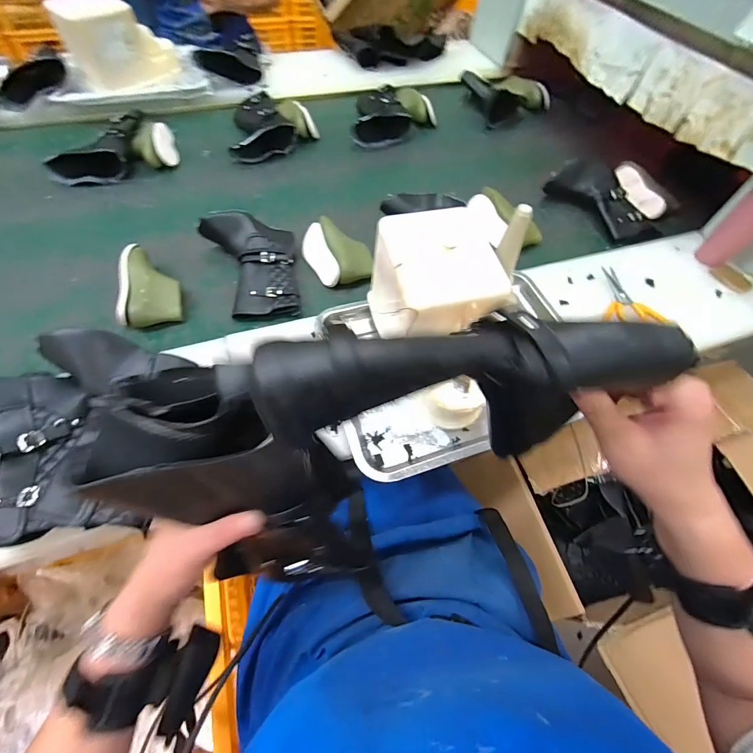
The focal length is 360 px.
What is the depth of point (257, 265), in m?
0.622
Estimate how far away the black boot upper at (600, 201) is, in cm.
79.5
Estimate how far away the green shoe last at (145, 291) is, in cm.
63.1
